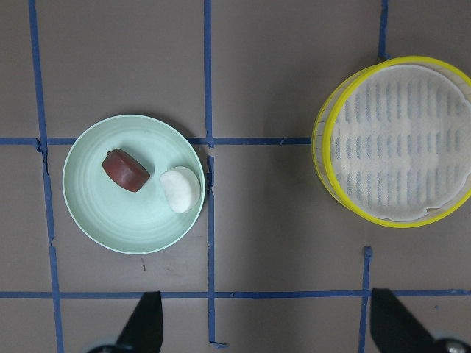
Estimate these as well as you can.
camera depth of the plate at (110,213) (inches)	19.8
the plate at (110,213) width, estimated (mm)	198
